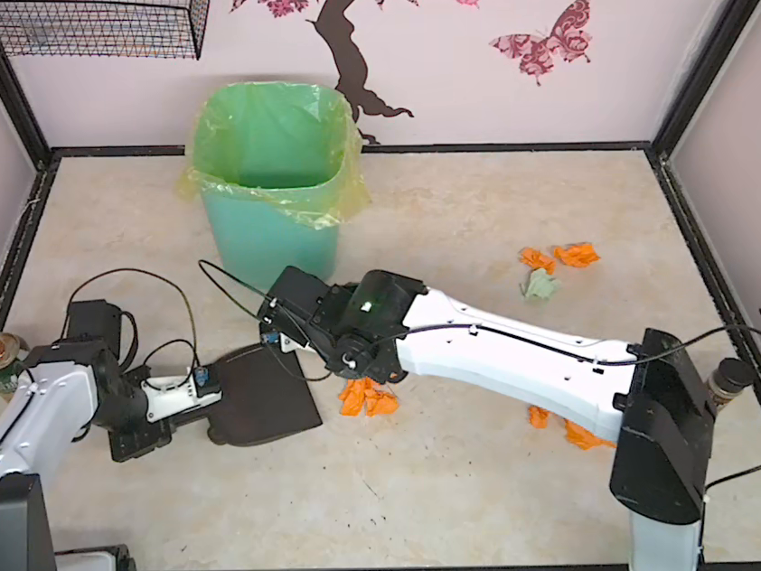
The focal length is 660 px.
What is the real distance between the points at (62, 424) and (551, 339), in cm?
41.2
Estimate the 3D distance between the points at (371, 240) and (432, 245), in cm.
10.8
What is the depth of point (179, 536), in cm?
81.5
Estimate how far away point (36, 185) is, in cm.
125.1
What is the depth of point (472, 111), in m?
1.23
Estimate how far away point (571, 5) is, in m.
1.07
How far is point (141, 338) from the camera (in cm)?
78.2
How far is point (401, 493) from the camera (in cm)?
85.2
